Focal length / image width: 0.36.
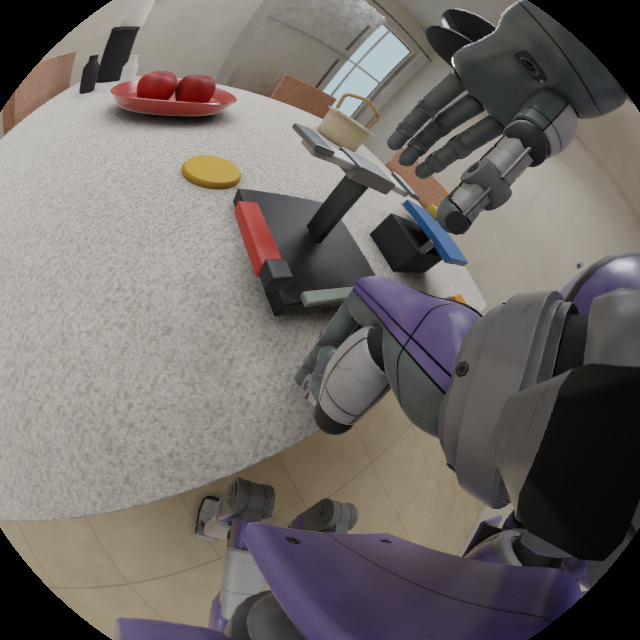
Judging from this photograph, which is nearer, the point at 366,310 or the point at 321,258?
the point at 366,310

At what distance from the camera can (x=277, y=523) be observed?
63.8 cm

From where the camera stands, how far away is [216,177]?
9.57 inches

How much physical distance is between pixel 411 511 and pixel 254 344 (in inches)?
57.77

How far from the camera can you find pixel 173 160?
228 millimetres

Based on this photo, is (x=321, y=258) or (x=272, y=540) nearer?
(x=272, y=540)

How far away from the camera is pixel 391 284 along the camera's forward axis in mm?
109

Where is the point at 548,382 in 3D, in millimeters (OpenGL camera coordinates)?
(21, -6, -13)

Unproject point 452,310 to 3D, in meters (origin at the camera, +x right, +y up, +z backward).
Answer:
(0.043, 0.003, -0.066)

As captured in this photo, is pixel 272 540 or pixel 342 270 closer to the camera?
pixel 272 540

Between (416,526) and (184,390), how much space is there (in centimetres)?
157.7

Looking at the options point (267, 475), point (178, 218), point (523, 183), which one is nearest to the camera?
point (178, 218)

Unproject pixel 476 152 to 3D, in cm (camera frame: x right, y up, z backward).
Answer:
(179.8, 192.4, -170.3)

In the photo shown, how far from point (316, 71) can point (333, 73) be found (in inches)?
6.28

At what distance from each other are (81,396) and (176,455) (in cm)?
8.0

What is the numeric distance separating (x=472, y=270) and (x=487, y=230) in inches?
19.56

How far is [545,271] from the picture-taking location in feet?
4.906

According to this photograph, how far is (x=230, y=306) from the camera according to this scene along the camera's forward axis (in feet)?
0.623

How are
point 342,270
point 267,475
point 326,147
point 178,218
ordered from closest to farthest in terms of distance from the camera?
point 326,147, point 178,218, point 342,270, point 267,475

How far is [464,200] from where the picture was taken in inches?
2.64

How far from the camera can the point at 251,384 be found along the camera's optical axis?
169 mm

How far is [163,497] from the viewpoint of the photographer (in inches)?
3.66

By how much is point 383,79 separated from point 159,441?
4.053 m
